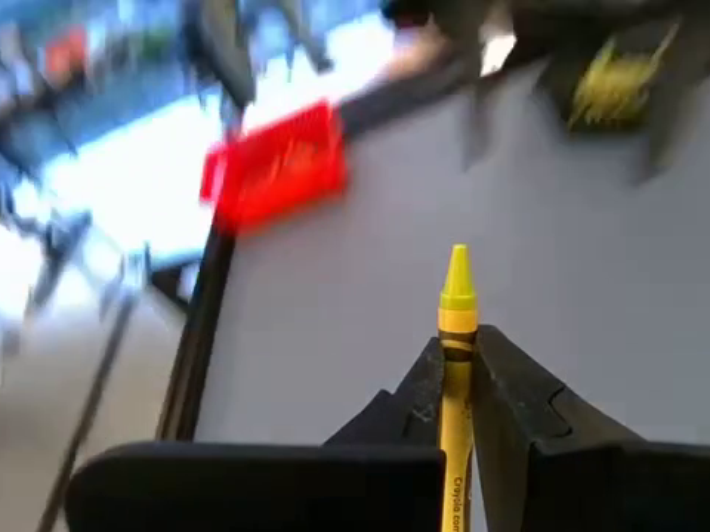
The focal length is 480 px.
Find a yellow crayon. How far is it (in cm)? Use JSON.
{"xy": [459, 300], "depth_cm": 9.8}
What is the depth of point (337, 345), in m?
0.36
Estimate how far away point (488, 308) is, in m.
0.33
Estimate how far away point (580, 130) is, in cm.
40.1
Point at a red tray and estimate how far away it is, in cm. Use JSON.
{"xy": [252, 167], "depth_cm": 54.7}
